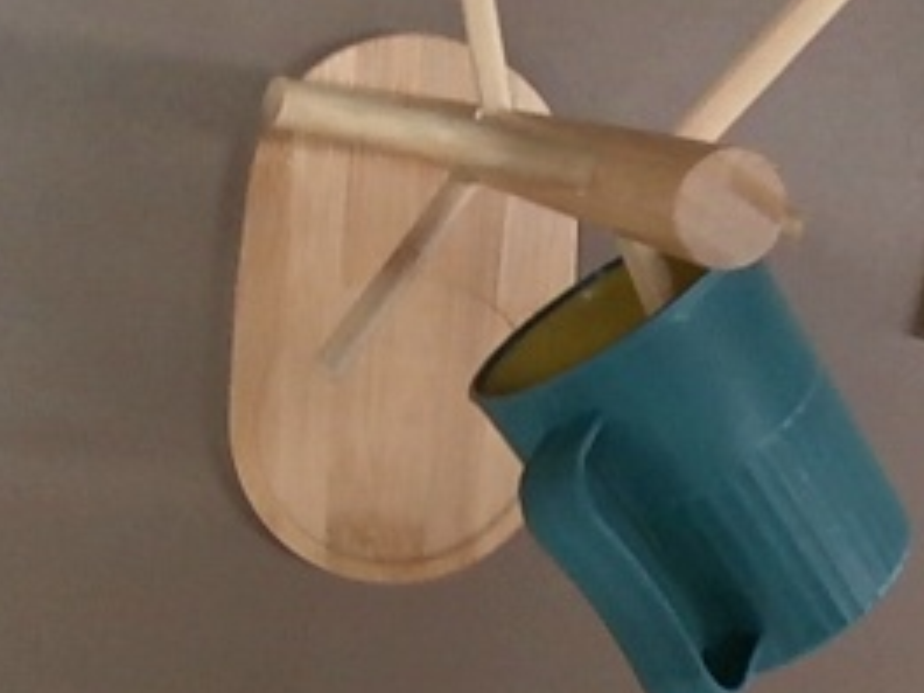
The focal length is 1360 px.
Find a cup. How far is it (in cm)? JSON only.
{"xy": [705, 488], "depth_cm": 31.5}
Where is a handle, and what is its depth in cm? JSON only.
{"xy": [596, 551], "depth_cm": 31.1}
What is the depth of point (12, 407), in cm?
50.9
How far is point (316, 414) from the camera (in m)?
0.541
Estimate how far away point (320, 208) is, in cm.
51.8
